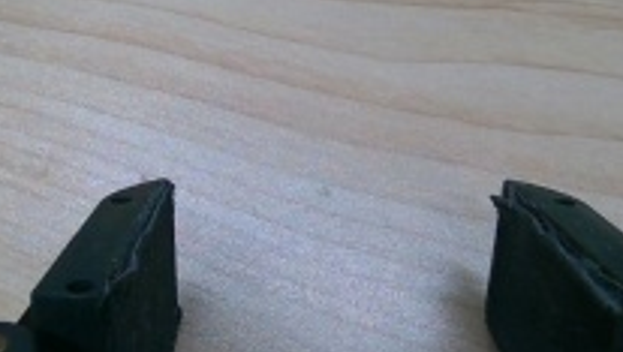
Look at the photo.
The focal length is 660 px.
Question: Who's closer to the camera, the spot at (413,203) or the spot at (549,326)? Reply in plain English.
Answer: Looking at the spot at (413,203) and the spot at (549,326), what sits nearer the lens is the spot at (549,326).

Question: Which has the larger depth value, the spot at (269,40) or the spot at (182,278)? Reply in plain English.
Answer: Depth comparison of the spot at (269,40) and the spot at (182,278): the farther is the spot at (269,40).

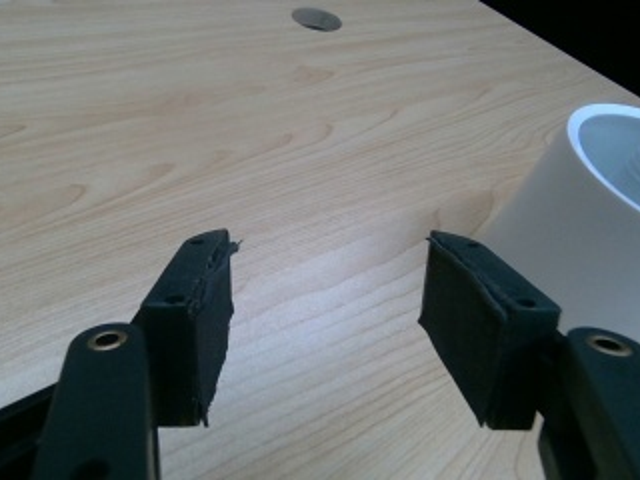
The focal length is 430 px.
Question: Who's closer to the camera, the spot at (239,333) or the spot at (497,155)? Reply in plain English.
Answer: Looking at the spot at (239,333) and the spot at (497,155), what sits nearer the lens is the spot at (239,333).

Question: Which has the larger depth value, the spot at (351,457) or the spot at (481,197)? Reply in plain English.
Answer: Depth comparison of the spot at (351,457) and the spot at (481,197): the farther is the spot at (481,197).

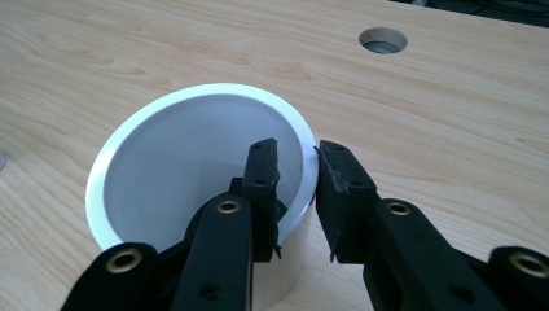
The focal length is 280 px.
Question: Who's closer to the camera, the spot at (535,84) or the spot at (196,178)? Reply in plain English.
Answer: Looking at the spot at (535,84) and the spot at (196,178), what sits nearer the lens is the spot at (196,178).

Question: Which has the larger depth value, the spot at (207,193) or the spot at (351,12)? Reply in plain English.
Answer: Depth comparison of the spot at (207,193) and the spot at (351,12): the farther is the spot at (351,12).

